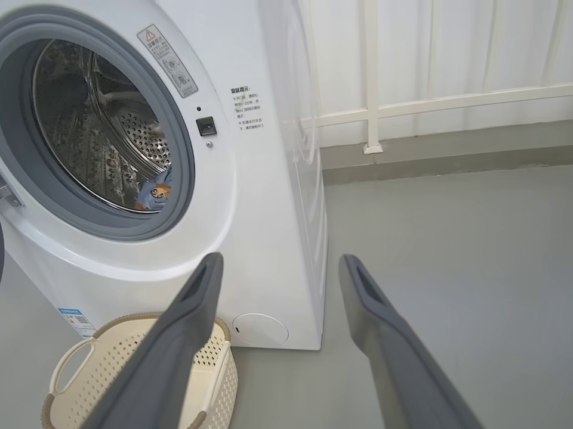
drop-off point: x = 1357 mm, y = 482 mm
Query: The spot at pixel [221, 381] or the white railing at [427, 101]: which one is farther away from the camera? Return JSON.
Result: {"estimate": "white railing at [427, 101]"}
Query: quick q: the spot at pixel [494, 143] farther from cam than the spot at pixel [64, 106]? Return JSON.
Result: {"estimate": true}
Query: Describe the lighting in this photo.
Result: Bright, even, soft daylight
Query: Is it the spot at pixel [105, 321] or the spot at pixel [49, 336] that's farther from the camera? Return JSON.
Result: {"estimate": "spot at pixel [49, 336]"}
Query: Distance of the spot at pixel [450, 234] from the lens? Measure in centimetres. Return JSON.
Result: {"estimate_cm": 77.6}
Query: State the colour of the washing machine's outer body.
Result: The washing machine's body is white.
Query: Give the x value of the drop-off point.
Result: The x value of the drop-off point is 1357 mm.
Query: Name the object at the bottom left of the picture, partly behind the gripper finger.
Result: It is a laundry basket with small holes in its sides.
